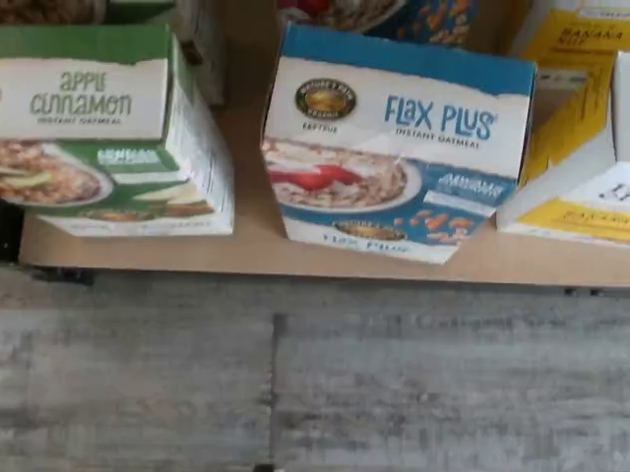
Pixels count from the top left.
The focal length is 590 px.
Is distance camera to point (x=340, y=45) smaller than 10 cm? No.
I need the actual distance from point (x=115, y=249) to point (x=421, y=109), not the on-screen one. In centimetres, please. About 30.0 cm apart.
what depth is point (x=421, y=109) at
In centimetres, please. Maybe 28.0 cm.
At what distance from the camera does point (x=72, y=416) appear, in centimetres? About 54.0 cm from the camera.
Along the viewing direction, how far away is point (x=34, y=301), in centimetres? 55.7 cm, roughly.
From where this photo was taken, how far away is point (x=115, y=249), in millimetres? Its depth is about 479 mm.
